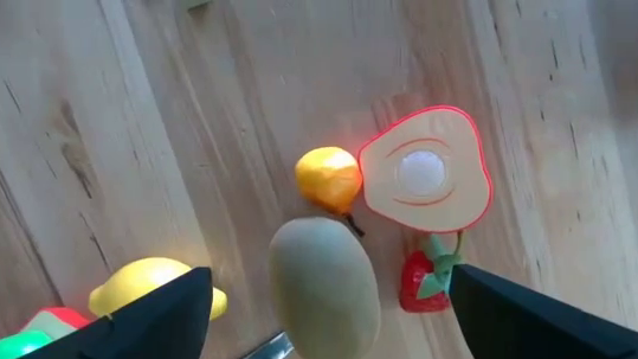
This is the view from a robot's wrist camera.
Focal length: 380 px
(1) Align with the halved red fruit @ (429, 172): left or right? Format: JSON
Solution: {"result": "right"}
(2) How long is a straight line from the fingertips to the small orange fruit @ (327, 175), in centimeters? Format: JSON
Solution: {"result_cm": 7.6}
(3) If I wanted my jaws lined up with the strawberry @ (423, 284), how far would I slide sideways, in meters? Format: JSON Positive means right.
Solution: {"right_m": 0.045}
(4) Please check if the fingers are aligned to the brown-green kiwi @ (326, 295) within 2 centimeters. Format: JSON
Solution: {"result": false}
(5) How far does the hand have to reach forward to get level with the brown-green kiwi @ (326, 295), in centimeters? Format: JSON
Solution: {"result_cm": 4.3}
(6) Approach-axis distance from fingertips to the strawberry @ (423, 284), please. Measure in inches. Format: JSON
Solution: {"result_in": 2.3}
